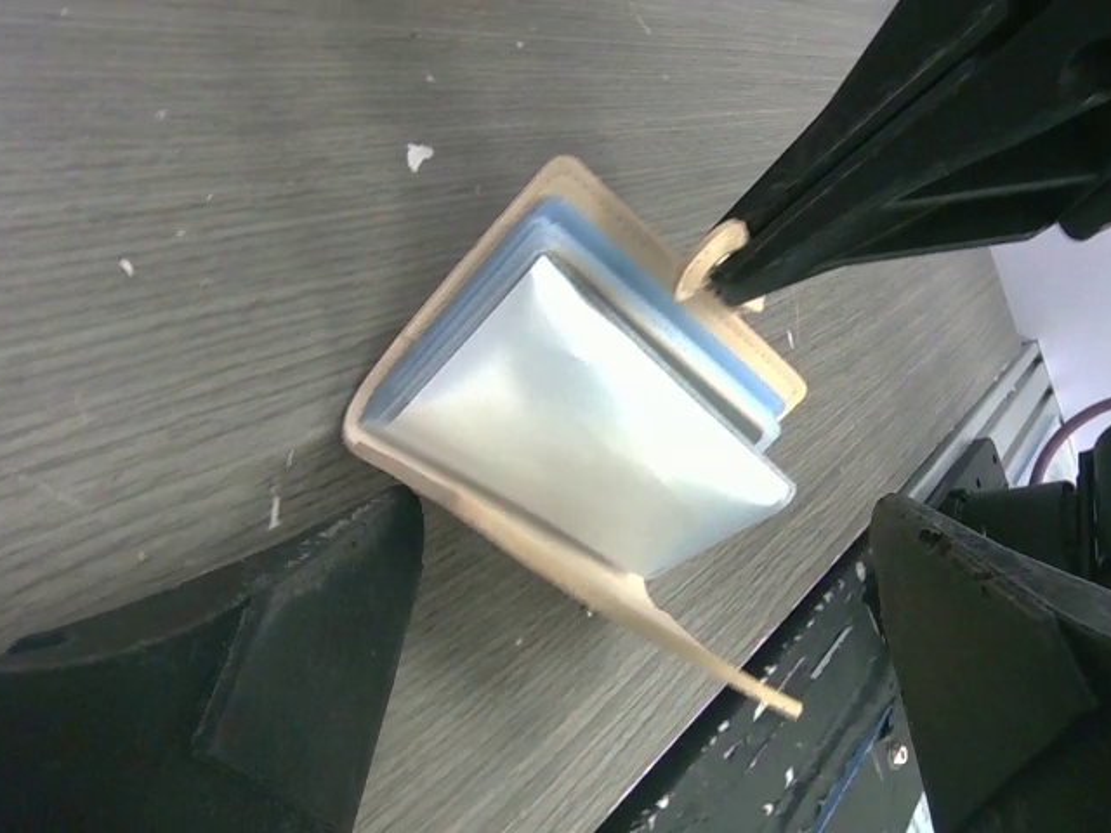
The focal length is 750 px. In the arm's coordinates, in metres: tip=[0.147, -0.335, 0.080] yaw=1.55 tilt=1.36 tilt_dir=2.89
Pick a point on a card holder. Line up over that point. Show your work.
Card holder: pixel (486, 382)
Spot straight below the gripper: (454, 557)
Gap right in the picture ≈ -0.018 m (measured parallel to the ground, though from here the point appears right of the landing spot)
Gap up in the picture ≈ 0.033 m
Picture right, in the arm's axes = (cos(yaw), sin(yaw)) = (cos(1.55), sin(1.55)) = (0.021, 1.000)
Picture up, in the arm's axes = (-sin(yaw), cos(yaw)) = (-1.000, 0.021)
Move = gap right · picture right + gap up · picture up = -0.018 · (0.021, 1.000) + 0.033 · (-1.000, 0.021) = (-0.033, -0.017) m
New position = tip + move = (0.147, -0.335) + (-0.033, -0.017) = (0.114, -0.352) m
Length of the move = √((-0.033)² + (-0.017)²) = 0.037 m
Lined up before moving (within 0.02 m)? 0.037 ≥ 0.02, so no
